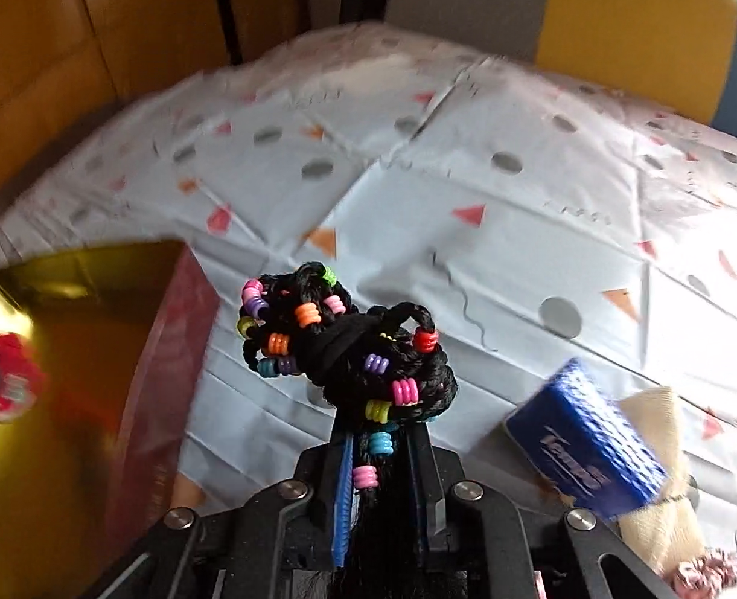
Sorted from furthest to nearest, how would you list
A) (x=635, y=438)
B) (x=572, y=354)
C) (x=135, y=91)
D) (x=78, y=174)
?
(x=135, y=91)
(x=78, y=174)
(x=572, y=354)
(x=635, y=438)

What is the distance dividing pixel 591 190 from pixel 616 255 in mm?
96

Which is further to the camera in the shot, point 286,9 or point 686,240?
point 286,9

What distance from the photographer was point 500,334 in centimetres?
20.5

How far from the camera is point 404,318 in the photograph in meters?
0.11

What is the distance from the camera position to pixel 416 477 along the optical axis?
0.08m

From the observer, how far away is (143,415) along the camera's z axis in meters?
0.14

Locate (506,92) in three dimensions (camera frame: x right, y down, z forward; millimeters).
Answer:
(158, -242, 362)

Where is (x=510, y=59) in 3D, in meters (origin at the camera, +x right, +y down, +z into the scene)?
(0.281, -0.490, 0.596)

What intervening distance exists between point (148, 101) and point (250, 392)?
62.3 cm

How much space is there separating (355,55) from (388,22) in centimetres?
37.1

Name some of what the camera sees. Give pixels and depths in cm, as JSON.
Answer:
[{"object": "blue sponge", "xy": [585, 443], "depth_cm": 12.1}]

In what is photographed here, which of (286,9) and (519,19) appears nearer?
(519,19)

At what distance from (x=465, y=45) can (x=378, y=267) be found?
2.277 ft

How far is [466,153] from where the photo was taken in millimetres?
324

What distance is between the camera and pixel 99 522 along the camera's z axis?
14.5 cm

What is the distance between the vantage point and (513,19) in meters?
0.55

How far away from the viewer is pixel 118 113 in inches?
20.63
